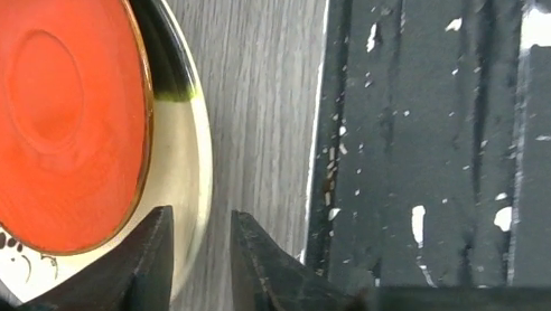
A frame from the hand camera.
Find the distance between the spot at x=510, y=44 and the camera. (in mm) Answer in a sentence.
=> The spot at x=510, y=44 is at a depth of 180 millimetres.
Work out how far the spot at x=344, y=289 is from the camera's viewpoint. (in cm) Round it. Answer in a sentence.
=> Along the camera's viewing axis, the spot at x=344, y=289 is 18 centimetres out.
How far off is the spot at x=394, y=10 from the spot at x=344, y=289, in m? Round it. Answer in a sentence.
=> Measured in 3D, the distance from the spot at x=344, y=289 to the spot at x=394, y=10 is 0.10 metres.
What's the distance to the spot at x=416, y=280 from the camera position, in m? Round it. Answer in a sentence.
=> In camera coordinates, the spot at x=416, y=280 has a depth of 0.18 metres.
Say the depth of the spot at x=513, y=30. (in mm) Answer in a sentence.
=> The camera sees the spot at x=513, y=30 at a depth of 180 millimetres.
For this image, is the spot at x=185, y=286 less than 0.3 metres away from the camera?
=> yes
